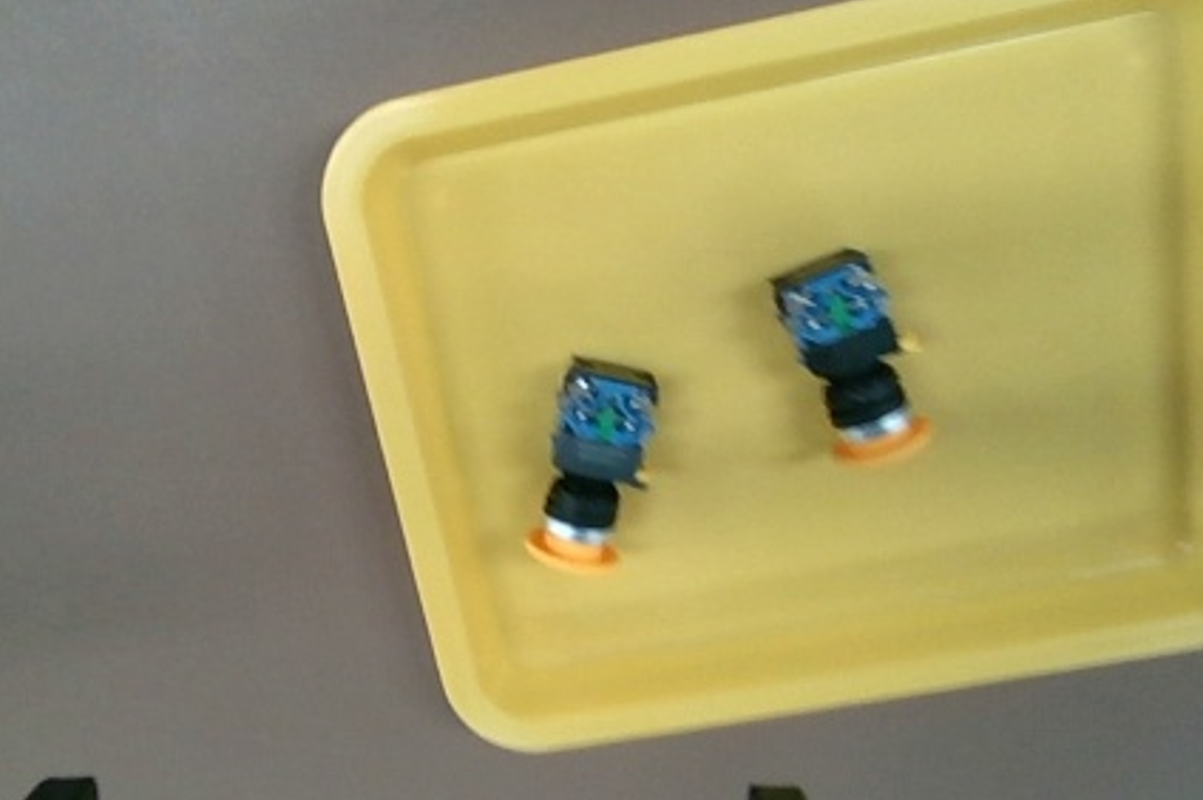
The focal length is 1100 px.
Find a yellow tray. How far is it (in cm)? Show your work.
Location: (1054, 146)
Endpoints: (790, 16), (930, 689)
Apparent span = √((930 - 790)² + (689 - 16)²) = 687 px
True span ≈ 26.3 cm
Depth = focal length × true span / apparent span = 1100 × 26.3 / 687 = 42.1 cm
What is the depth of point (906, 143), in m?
0.40
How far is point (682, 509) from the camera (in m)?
0.45
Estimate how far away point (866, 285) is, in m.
0.39
